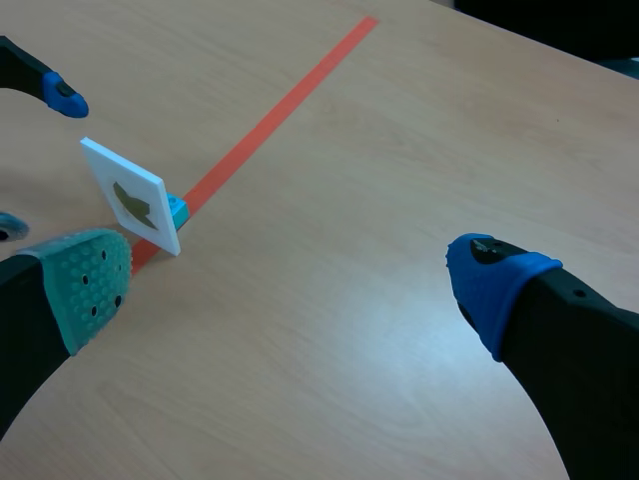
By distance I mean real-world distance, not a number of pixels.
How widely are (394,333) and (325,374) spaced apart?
0.064 metres

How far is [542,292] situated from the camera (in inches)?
3.03

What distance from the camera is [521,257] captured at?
8.5 cm

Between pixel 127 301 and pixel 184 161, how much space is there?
0.483ft

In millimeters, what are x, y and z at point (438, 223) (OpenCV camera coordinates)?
(107, -14, 370)

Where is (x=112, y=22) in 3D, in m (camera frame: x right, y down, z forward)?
(-0.267, -0.270, 0.482)

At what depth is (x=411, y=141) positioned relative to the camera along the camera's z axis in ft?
1.384

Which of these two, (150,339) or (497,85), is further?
(497,85)

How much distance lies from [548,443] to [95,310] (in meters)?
0.313

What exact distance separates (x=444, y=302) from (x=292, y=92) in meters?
0.285

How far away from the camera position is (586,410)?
6.7 cm

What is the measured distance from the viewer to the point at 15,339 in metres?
0.075

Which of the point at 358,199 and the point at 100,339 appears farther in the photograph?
the point at 358,199

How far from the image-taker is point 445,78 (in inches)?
19.08

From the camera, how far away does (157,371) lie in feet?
0.919

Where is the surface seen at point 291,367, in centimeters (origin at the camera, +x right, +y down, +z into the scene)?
(-2.6, 9.6, 29.0)

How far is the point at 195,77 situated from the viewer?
44.3 cm

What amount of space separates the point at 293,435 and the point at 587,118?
48.7 centimetres

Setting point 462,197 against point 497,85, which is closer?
point 462,197

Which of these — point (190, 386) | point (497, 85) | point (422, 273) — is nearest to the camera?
point (190, 386)

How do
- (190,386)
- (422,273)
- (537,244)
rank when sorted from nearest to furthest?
(190,386)
(422,273)
(537,244)

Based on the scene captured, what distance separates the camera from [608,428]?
0.062 metres

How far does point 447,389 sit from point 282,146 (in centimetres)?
27.2
